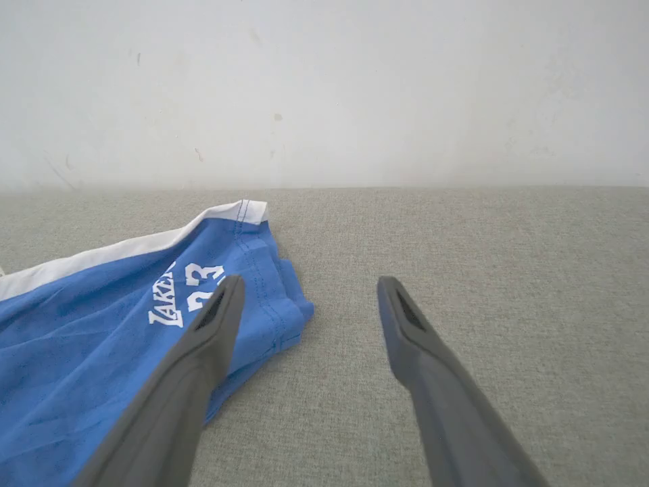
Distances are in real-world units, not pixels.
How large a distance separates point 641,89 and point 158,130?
56.0cm

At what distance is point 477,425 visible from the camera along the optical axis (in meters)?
0.060

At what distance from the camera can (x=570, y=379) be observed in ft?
0.580

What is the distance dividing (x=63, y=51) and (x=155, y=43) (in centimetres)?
12.7

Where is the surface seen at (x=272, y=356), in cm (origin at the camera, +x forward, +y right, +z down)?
(20.2, -3.2, 7.1)

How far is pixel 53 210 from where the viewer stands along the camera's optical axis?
40.2 centimetres

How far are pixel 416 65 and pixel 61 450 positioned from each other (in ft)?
1.380

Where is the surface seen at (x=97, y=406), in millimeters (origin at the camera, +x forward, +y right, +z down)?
(158, -118, 84)

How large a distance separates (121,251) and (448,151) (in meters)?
0.368

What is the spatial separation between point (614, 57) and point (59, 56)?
0.613 metres

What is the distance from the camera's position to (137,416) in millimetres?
61

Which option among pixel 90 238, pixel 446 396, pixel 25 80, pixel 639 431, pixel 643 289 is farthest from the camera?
pixel 25 80

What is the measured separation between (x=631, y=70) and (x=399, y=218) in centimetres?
27.9

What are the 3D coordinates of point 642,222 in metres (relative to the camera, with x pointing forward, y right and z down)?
(0.279, 0.270, -0.018)

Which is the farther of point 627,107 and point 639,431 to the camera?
point 627,107

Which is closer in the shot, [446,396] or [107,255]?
[446,396]

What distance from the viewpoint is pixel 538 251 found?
25.6 centimetres

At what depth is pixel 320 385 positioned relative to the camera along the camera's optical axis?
184 mm

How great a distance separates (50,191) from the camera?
21.93 inches

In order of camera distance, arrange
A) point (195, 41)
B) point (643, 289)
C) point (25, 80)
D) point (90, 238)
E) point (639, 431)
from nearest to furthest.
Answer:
1. point (639, 431)
2. point (643, 289)
3. point (90, 238)
4. point (195, 41)
5. point (25, 80)

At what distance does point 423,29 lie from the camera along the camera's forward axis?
1.102 feet

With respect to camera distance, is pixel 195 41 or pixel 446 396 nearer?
pixel 446 396

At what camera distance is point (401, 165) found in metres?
0.435
